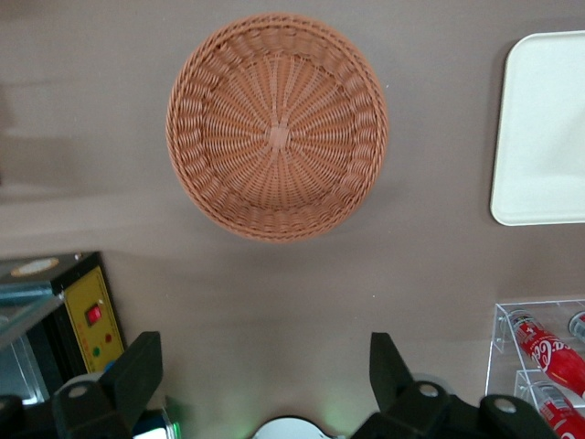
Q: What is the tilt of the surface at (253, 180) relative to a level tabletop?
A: Roughly 3°.
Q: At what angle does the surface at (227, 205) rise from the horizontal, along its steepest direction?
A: Roughly 59°.
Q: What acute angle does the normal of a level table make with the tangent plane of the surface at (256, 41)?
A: Roughly 34°.
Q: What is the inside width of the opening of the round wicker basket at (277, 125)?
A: Roughly 10.8 inches.
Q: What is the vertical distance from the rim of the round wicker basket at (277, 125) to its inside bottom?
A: Roughly 1.8 inches.
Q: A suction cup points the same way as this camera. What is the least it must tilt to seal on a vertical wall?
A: Roughly 74°.
